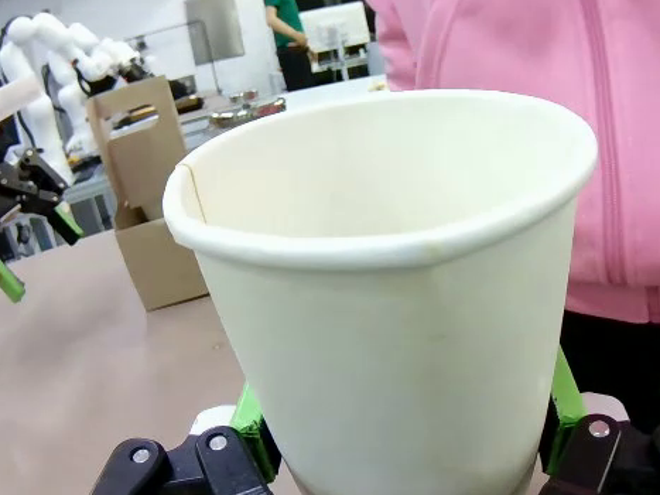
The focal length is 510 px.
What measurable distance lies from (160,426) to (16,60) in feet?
6.442

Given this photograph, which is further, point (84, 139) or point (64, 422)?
point (84, 139)

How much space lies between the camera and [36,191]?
1.422ft

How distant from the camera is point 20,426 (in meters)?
0.371

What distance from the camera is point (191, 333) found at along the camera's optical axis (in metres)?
0.468

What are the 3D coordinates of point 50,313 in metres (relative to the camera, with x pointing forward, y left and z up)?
(0.567, 0.346, -0.083)

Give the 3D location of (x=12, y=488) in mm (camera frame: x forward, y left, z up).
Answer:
(303, 242, -180)

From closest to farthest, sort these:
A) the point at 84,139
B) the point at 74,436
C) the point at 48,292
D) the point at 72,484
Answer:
1. the point at 72,484
2. the point at 74,436
3. the point at 48,292
4. the point at 84,139

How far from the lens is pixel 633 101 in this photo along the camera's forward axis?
0.675ft

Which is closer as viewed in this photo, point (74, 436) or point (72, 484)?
point (72, 484)

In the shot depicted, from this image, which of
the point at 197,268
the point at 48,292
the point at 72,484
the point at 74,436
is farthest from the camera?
the point at 48,292

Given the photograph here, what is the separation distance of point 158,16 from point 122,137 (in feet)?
19.501

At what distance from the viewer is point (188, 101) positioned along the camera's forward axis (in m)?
2.049

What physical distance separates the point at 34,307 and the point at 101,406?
286mm

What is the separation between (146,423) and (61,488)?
85 mm

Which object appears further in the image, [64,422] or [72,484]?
[64,422]

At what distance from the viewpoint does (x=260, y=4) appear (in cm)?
578.8

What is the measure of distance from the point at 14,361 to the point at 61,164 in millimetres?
1708

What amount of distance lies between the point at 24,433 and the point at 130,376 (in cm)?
11.1

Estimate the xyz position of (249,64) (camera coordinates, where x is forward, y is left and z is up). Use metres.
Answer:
(6.017, 1.023, 2.236)

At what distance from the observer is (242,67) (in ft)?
19.710

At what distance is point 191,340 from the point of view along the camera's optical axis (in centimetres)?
45.5

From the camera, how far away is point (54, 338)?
506mm
